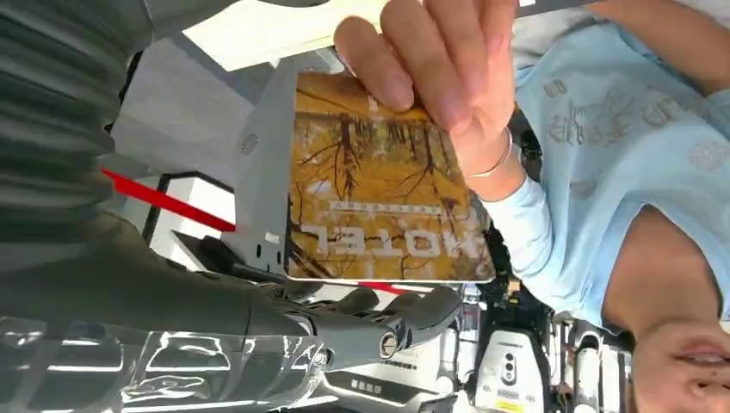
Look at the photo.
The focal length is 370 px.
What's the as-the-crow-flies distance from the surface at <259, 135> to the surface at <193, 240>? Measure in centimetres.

around 45.9 centimetres

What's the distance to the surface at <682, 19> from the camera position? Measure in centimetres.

around 53.9 centimetres

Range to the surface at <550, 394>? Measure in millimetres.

around 1557 millimetres

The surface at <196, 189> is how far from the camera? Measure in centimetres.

around 321.9 centimetres

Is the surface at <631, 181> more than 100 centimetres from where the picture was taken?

no

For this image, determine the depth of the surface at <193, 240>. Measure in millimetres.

around 1278 millimetres

